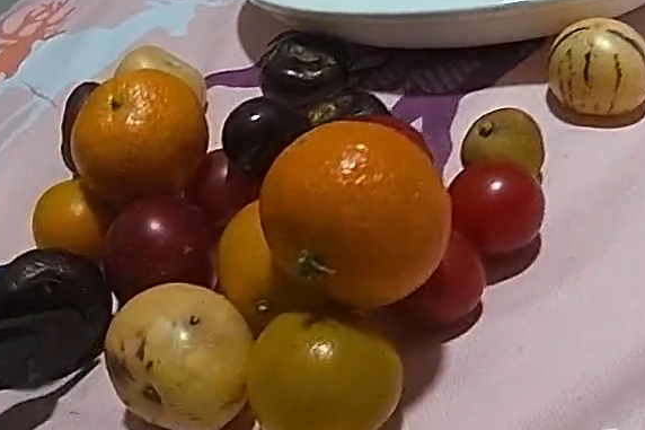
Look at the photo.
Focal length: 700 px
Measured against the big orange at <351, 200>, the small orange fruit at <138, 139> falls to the left in the image.
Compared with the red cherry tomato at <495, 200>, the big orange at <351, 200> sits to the left in the photo.
